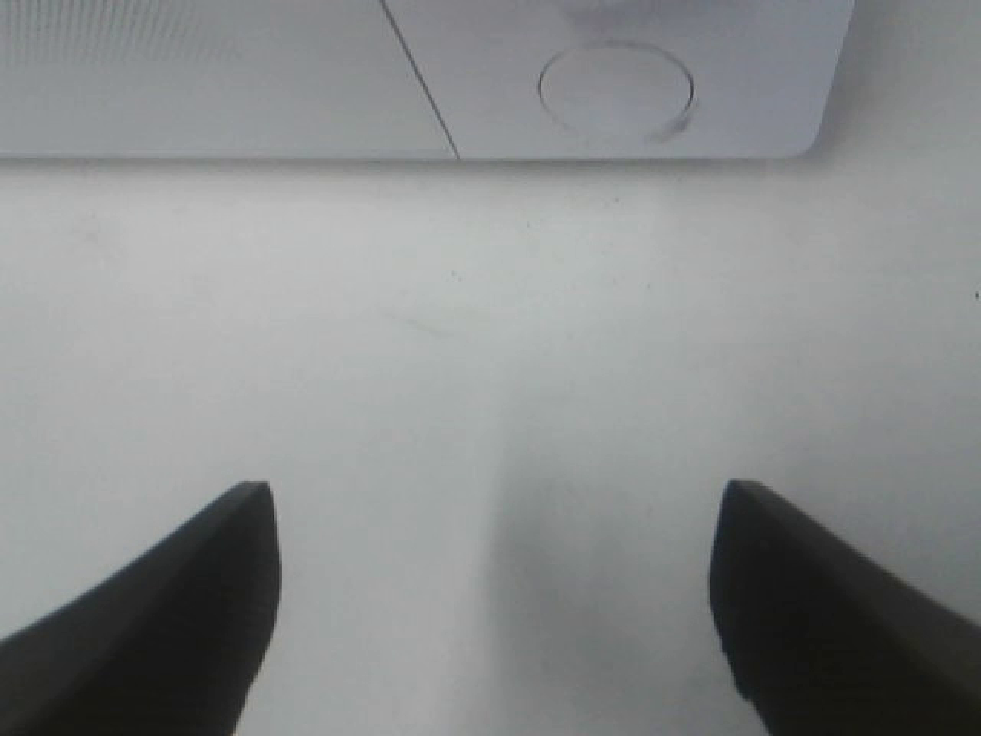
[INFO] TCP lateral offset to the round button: right: 2.8 centimetres
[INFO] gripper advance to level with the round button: 8.0 centimetres
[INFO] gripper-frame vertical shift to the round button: up: 6.3 centimetres
